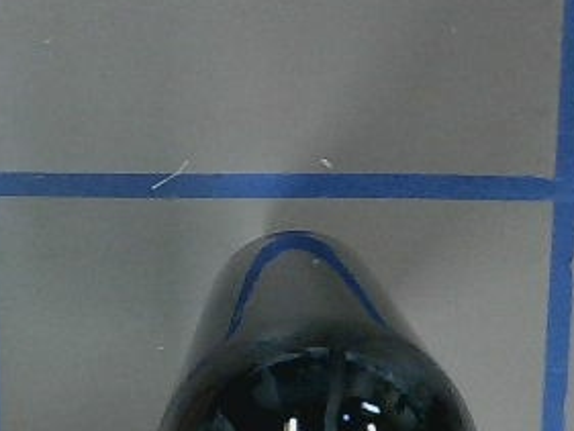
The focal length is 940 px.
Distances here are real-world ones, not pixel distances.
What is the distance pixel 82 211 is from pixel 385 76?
13.6 cm

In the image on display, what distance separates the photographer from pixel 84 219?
0.394 meters

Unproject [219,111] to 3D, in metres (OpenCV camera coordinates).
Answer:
(-0.028, -0.042, 0.390)

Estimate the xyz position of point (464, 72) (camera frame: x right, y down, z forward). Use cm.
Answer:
(7.1, -5.7, 38.6)

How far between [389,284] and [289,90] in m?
0.089

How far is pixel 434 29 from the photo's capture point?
0.386 metres

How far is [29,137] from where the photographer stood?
0.394 metres

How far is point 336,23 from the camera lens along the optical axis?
15.24 inches

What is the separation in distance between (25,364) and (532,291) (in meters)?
0.215

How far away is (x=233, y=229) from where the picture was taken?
0.392 m

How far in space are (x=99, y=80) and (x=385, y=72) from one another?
4.57 inches

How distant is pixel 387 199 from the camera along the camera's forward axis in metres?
0.389

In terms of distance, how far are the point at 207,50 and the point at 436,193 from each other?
10.9 centimetres

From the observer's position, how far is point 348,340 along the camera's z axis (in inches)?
7.56

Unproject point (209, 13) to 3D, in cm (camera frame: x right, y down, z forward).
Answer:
(-3.1, -8.1, 38.9)

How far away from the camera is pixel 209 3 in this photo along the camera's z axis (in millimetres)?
389

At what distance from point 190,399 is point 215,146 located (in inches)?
8.32

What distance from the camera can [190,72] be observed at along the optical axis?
0.390 meters
